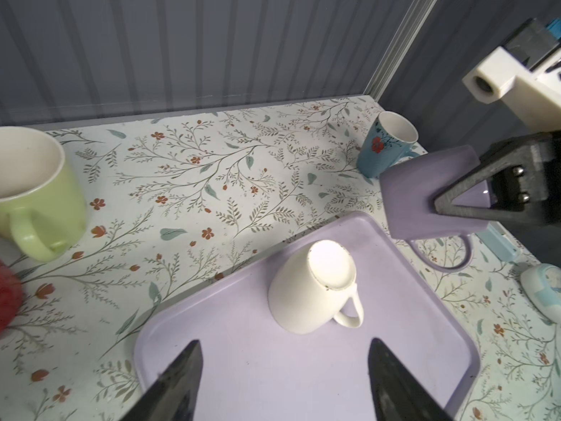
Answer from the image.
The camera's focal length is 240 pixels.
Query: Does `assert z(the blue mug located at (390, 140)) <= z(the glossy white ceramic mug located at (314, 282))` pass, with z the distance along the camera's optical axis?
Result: no
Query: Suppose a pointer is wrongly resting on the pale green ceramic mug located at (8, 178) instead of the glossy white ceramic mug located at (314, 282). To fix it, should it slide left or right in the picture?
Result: right
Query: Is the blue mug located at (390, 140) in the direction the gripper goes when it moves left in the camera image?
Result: no
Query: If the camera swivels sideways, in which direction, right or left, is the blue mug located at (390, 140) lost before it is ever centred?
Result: left
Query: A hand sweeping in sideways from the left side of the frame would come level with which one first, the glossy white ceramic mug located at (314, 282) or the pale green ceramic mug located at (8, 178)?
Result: the pale green ceramic mug
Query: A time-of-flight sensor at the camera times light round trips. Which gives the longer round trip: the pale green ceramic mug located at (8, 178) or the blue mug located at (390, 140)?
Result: the blue mug
